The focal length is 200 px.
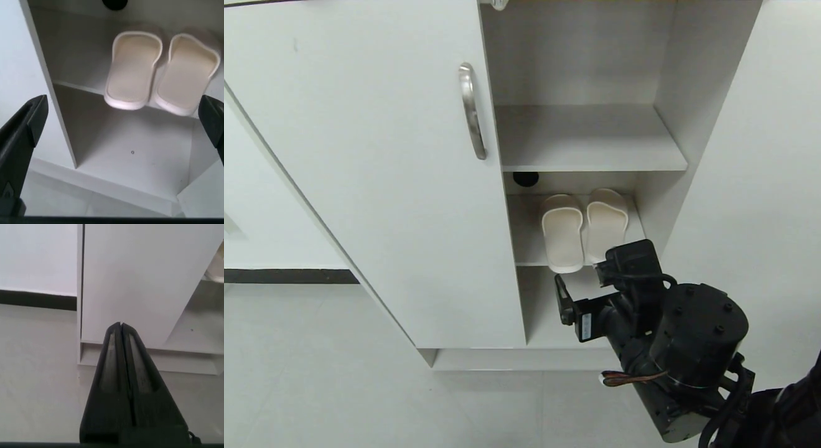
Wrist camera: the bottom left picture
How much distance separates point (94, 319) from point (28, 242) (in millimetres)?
317

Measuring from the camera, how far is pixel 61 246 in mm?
576

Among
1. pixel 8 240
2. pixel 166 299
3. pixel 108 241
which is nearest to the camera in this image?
pixel 108 241

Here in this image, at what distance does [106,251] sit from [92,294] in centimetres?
9.3

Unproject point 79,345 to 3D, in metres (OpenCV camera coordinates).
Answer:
(-0.089, 0.025, 0.539)

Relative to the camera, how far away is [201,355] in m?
0.697

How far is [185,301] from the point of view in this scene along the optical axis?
43.1 cm

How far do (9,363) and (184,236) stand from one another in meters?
0.550

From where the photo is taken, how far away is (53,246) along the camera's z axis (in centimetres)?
57.8

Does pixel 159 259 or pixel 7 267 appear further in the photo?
pixel 7 267

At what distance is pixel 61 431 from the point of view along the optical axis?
0.503 m

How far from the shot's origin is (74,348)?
657mm

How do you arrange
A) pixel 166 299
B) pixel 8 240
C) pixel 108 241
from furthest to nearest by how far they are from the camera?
pixel 8 240, pixel 166 299, pixel 108 241

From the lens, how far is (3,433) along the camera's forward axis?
0.476 m

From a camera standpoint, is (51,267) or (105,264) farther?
(51,267)

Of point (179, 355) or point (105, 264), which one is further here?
point (179, 355)

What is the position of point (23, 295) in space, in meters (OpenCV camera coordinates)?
(-0.307, -0.141, 0.689)

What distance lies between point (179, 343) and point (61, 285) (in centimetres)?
41.2

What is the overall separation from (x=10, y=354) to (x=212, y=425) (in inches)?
24.69

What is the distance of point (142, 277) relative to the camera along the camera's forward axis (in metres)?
0.385

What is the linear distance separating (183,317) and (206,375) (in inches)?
8.62

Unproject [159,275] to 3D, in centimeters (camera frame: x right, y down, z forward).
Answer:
(8.6, -11.3, 38.3)

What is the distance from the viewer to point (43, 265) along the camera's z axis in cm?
61.9
